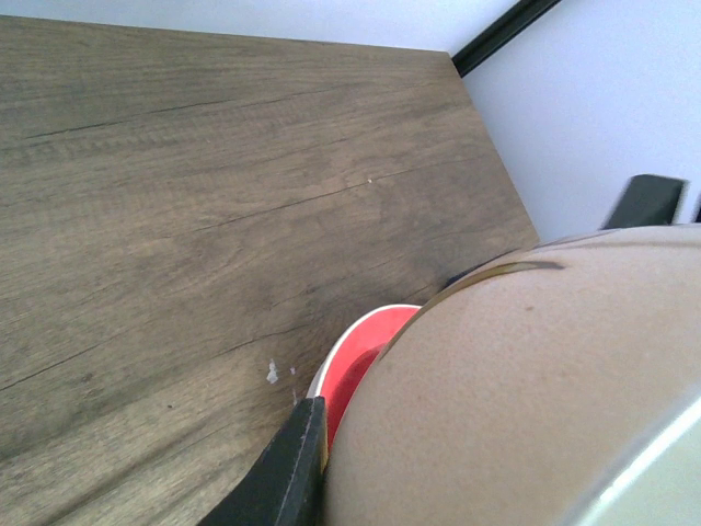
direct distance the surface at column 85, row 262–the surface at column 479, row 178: 0.489 m
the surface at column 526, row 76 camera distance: 0.647 m
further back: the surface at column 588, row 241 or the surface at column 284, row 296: The surface at column 284, row 296
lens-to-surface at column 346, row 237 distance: 0.400 m
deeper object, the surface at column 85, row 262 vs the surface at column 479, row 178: The surface at column 479, row 178
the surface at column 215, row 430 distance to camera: 0.274 m
